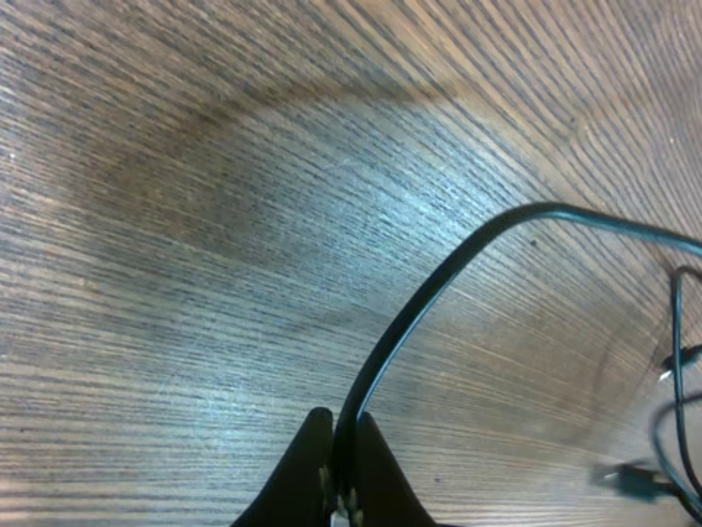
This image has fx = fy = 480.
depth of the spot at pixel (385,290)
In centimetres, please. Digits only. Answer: 13.1
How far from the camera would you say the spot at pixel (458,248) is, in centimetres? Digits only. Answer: 13.7
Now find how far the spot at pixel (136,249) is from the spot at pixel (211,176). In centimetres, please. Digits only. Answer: 2.0
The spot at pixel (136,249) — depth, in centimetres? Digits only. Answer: 9.2
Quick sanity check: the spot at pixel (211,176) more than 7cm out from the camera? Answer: Yep.
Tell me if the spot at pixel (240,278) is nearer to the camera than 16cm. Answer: Yep.
